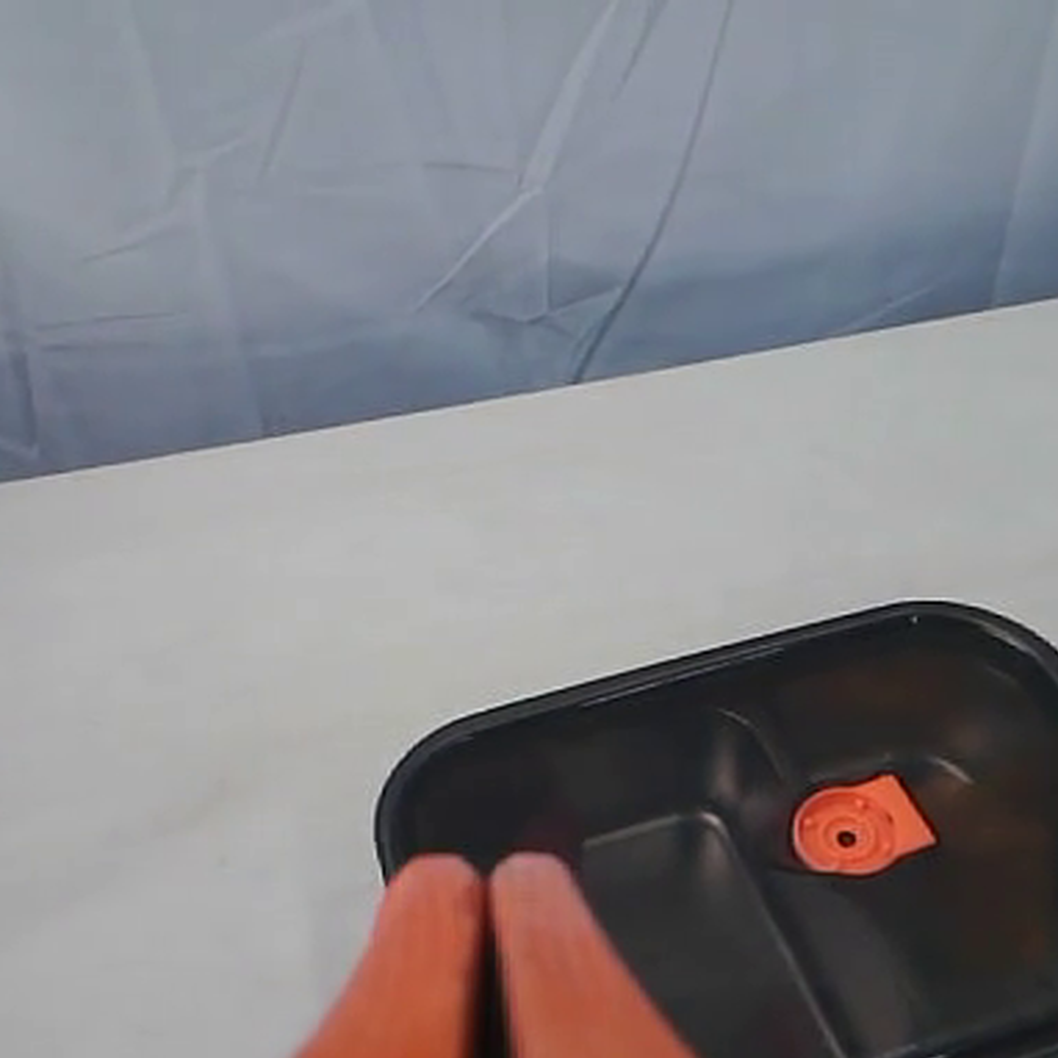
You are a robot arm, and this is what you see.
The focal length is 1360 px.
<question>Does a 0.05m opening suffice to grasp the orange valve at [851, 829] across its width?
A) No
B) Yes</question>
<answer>B)</answer>
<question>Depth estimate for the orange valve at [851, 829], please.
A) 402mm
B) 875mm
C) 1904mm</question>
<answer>A)</answer>
